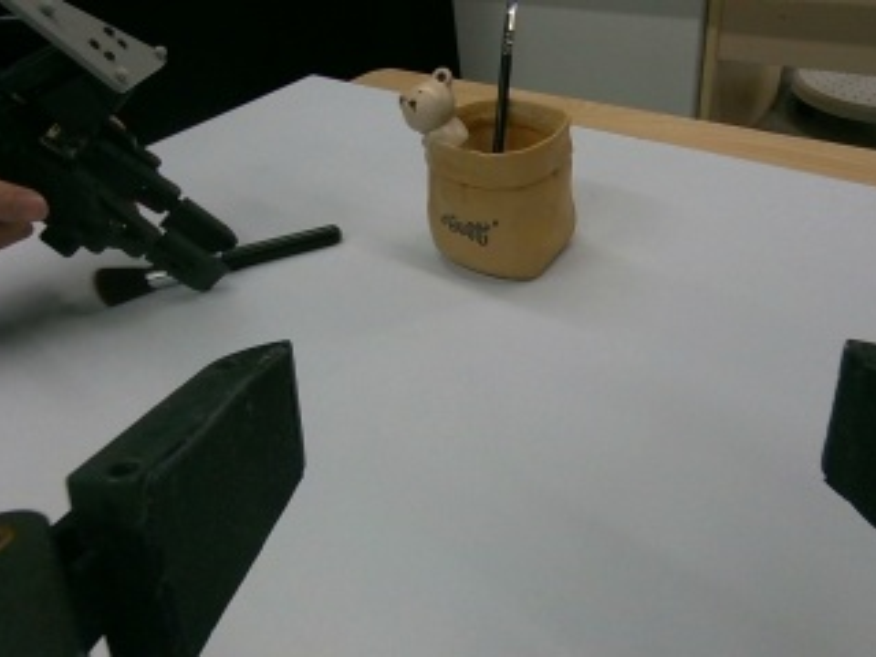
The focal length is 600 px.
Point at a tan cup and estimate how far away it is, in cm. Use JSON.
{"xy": [496, 206], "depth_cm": 30.1}
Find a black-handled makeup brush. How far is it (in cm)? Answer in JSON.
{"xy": [275, 247], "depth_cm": 37.4}
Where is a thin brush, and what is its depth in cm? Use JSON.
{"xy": [505, 88], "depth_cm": 32.9}
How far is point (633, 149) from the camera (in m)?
0.446
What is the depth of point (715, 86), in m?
1.445
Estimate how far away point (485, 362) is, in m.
0.287
